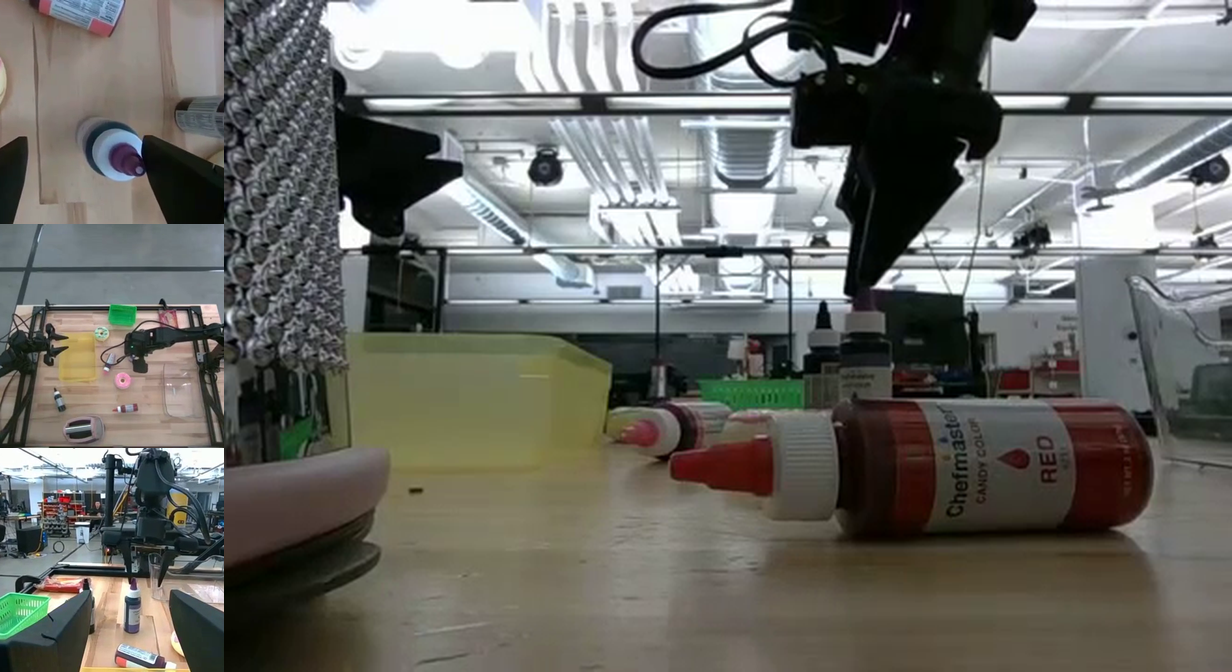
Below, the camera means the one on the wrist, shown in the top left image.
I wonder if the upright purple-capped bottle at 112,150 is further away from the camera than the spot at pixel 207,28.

Nope

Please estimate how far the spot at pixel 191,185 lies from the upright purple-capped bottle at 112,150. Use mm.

48

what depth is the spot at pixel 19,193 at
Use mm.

88

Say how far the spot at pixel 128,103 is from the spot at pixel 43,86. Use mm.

81

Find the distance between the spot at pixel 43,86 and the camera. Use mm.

205

